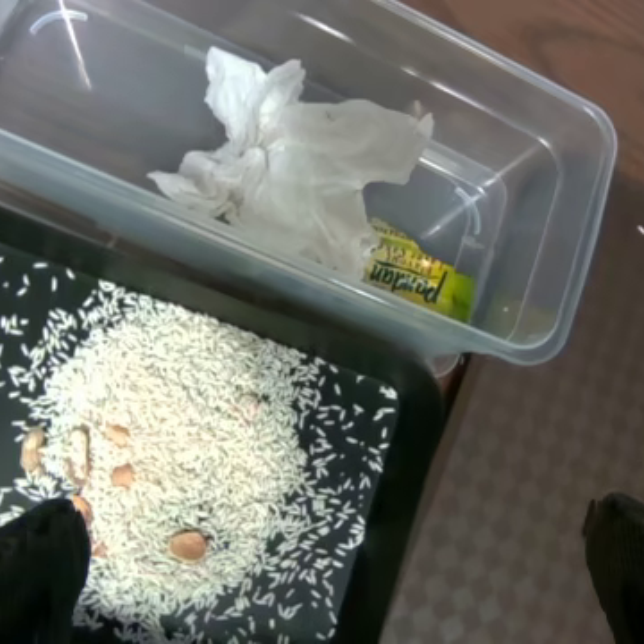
Relative to the hand, does the rice at x=186, y=430 fall on the left or right? Use a full sentence. To line up with the rice at x=186, y=430, the gripper must shift left.
What's the distance to the rice at x=186, y=430 from the camera position? Use a full sentence. In camera coordinates, the rice at x=186, y=430 has a depth of 31 cm.
